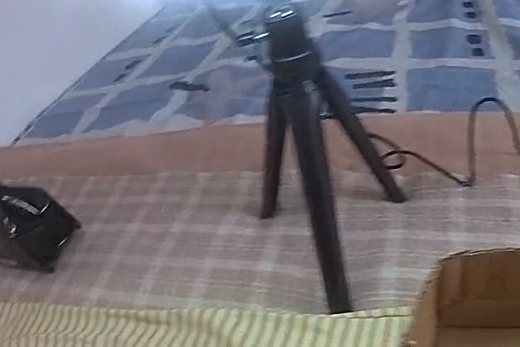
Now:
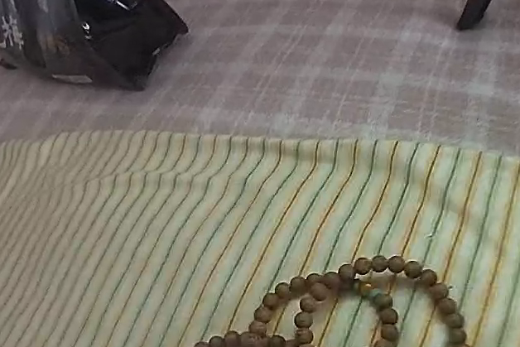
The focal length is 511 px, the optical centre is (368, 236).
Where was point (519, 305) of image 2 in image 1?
out of view
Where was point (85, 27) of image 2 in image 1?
[11, 228]
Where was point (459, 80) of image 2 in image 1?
[251, 260]
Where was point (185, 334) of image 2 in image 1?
out of view
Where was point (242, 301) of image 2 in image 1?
out of view
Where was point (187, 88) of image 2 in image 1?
[81, 273]
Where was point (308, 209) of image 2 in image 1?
out of view
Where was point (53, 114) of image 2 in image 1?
out of view
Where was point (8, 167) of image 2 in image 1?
out of view
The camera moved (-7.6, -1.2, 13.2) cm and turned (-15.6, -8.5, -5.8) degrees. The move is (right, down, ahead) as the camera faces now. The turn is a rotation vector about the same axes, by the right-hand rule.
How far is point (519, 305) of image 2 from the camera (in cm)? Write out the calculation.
Same point in image 1: out of view, so can't triangulate
Estimated depth: about 18.5 cm
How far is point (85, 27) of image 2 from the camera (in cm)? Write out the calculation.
Same point in image 1: (11, 228)
Lens distortion: too large to triangulate
Estimated depth: about 25.3 cm
